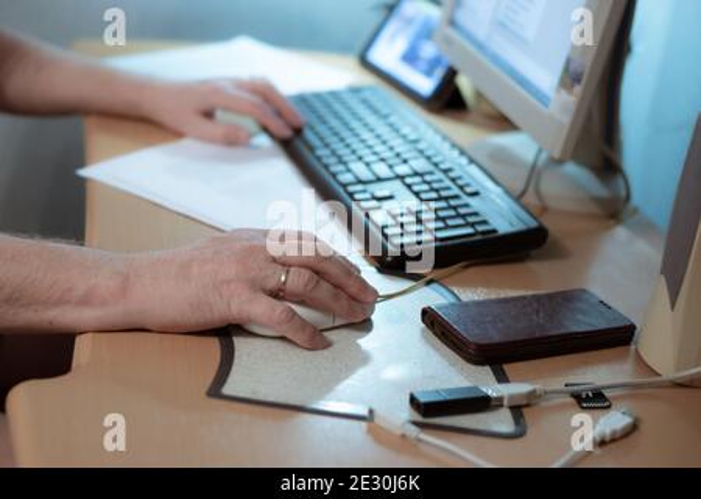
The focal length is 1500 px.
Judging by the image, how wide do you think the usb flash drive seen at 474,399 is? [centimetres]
1.7 centimetres

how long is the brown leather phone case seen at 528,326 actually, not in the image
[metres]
0.151 metres

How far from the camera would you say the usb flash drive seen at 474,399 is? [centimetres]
102.6 centimetres

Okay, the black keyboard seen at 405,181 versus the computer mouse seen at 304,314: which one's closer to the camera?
The computer mouse

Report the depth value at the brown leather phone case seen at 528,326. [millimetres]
1108 millimetres

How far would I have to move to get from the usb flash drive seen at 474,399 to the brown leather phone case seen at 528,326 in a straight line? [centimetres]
10.6 centimetres

